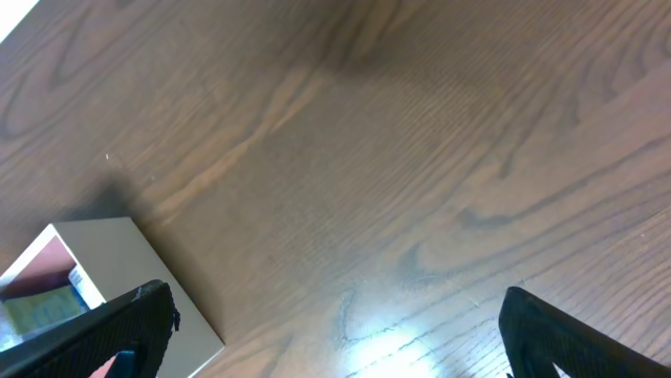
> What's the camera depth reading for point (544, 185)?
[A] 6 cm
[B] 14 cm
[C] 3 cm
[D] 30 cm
D
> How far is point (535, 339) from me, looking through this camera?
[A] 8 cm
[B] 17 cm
A
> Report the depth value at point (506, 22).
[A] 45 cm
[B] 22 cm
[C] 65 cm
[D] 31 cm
D
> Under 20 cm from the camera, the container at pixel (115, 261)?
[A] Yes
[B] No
B
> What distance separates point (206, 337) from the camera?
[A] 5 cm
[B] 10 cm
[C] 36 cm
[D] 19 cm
C
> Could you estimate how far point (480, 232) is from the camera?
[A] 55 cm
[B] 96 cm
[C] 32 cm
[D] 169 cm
C
